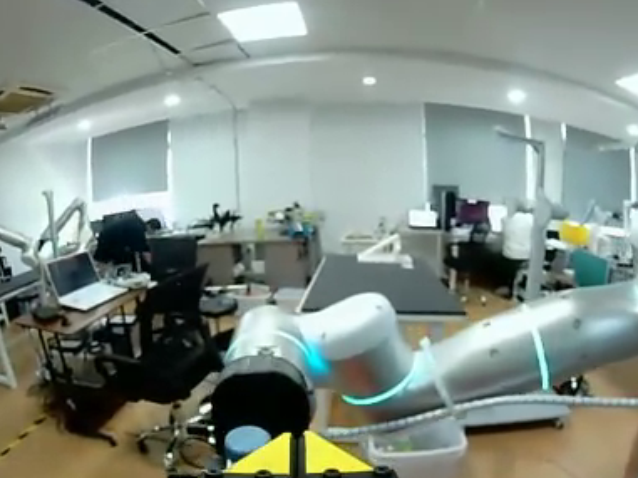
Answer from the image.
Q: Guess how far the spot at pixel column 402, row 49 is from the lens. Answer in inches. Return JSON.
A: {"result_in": 118.3}
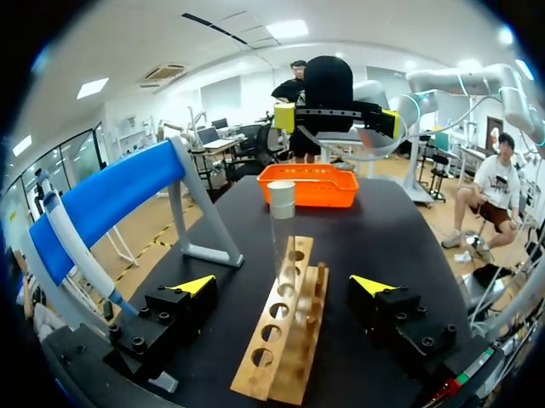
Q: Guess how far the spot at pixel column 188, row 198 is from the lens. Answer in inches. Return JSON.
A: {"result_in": 102.6}
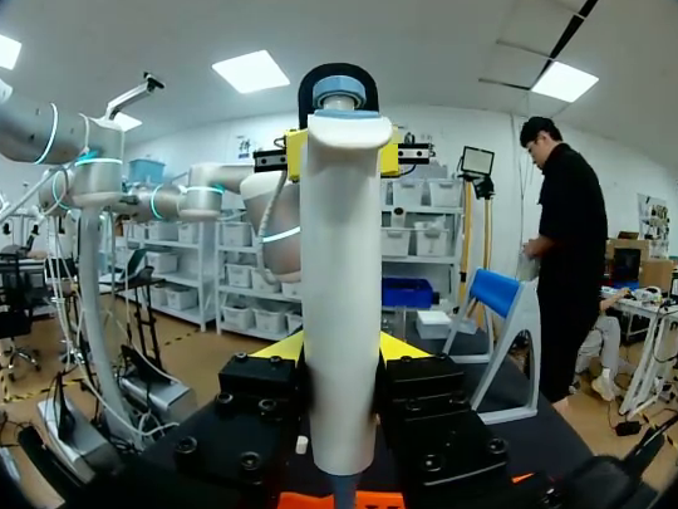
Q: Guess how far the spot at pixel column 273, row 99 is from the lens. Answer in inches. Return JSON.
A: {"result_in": 102.2}
